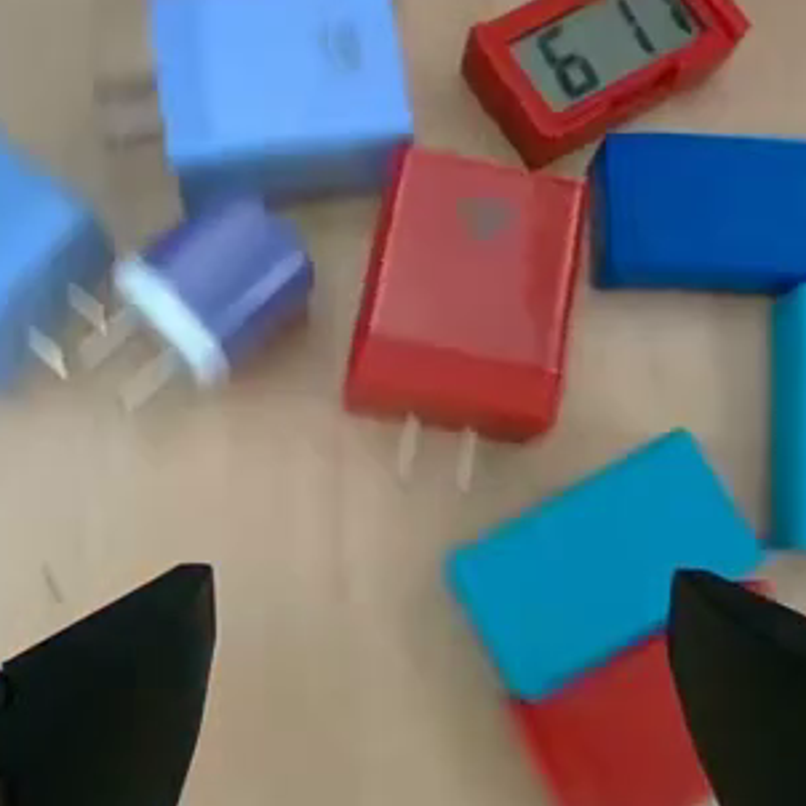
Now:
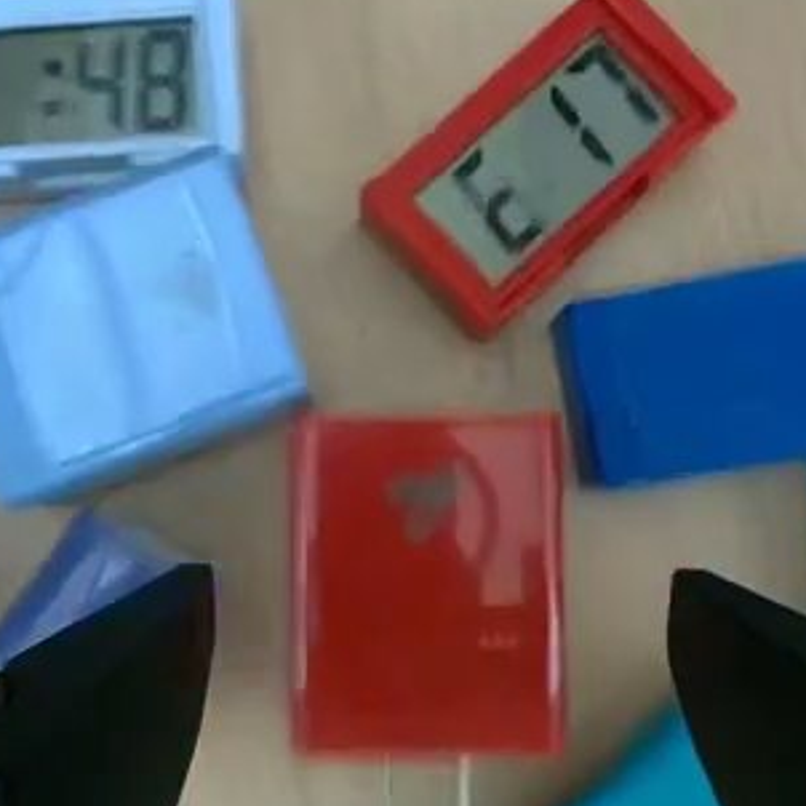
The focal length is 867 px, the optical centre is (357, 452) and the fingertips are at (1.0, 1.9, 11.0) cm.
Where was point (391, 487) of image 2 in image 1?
[463, 203]
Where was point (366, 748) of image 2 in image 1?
[398, 405]
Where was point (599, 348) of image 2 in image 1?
[625, 173]
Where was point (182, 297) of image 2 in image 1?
[338, 56]
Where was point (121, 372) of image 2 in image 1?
[280, 96]
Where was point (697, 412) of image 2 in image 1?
[691, 227]
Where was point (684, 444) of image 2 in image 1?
[679, 250]
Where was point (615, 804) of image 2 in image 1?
[585, 495]
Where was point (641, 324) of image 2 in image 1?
[661, 160]
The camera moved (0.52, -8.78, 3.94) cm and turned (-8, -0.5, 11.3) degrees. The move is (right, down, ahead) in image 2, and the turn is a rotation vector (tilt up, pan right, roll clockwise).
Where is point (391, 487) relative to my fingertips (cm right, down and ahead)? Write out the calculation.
In image 1: (463, 203)
Lens distortion: small
Without the rotation = (463, 203) rotated by (8, 0.5, -11.3) degrees = (411, 48)
Disparity in y = 48 − 487 = -439 px
Pixels from centre = 48 − 452 = -404 px
Depth = (focal length × move down − pixels from centre × move ahead) / disparity = (867 × (-8.78) − (-404) × 3.94) / (-439) = (-7612.26 − (-1591.76)) / (-439) = -6020.5 / (-439) = 13.7 cm
Right of the camera = (x − centre x) × depth / focal length = (391 − 357) × 13.7 / 867 = 0.5 cm
Down from the camera = (y − centre y) × depth / focal length = (487 − 452) × 13.7 / 867 = 0.6 cm
From the fingertips = (right, down, depth) − fingertips = (0.5, 0.6, 13.7) − (1.0, 1.9, 11.0) = (-0.5, -1.3, 2.7) cm
Would closing now pinch that exact spot? no
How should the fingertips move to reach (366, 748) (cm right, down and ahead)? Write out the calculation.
In image 1: (398, 405)
Lens distortion: small
Without the rotation = (398, 405) rotated by (8, 0.5, -11.3) degrees = (384, 275)
Disparity in y = 275 − 748 = -473 px
Pixels from centre = 275 − 452 = -177 px
Depth = (focal length × move down − pixels from centre × move ahead) / disparity = (867 × (-8.78) − (-177) × 3.94) / (-473) = (-7612.26 − (-697.38)) / (-473) = -6914.88 / (-473) = 14.6 cm
Right of the camera = (x − centre x) × depth / focal length = (366 − 357) × 14.6 / 867 = 0.2 cm
Down from the camera = (y − centre y) × depth / focal length = (748 − 452) × 14.6 / 867 = 5.0 cm
From the fingertips = (right, down, depth) − fingertips = (0.2, 5.0, 14.6) − (1.0, 1.9, 11.0) = (-0.8, 3.1, 3.6) cm
Would closing now pinch that exact spot? no
